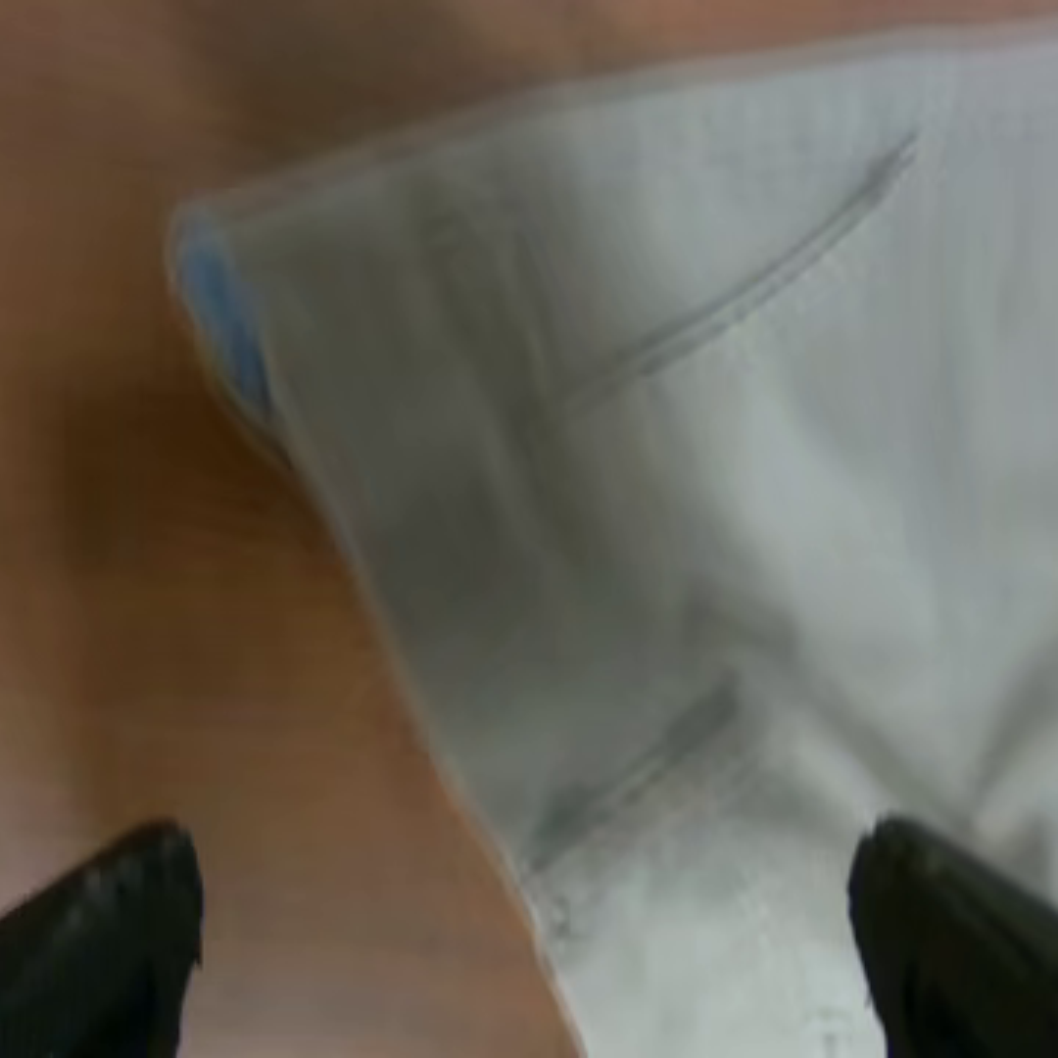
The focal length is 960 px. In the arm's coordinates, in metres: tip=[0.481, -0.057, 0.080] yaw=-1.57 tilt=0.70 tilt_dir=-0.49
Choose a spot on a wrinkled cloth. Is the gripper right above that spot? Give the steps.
Wrinkled cloth: at (865, 383)
Going straight down, the gripper lands at: (349, 777)
Error right in the picture ≈ 0.120 m
Error up in the picture ≈ 0.089 m
Picture right, in the arm's axes = (cos(yaw), sin(yaw)) = (cos(-1.57), sin(-1.57)) = (0.001, -1.000)
Picture up, in the arm's axes = (-sin(yaw), cos(yaw)) = (1.000, 0.001)
Move = error right · picture right + error up · picture up = 0.120 · (0.001, -1.000) + 0.089 · (1.000, 0.001) = (0.089, -0.120) m
New position = tip + move = (0.481, -0.057) + (0.089, -0.120) = (0.570, -0.177) m
Length of the move = √(0.089² + (-0.120)²) = 0.149 m
Lined up (within 0.02 m)? 0.149 ≥ 0.02, so no
